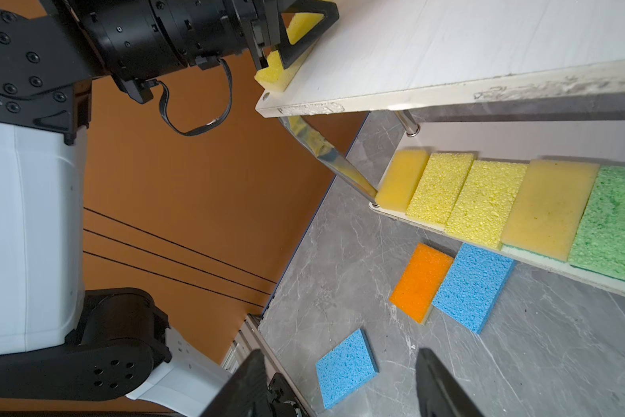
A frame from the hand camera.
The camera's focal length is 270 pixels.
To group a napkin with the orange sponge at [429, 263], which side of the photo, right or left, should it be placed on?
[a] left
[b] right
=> b
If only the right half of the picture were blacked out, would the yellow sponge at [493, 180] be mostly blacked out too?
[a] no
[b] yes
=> b
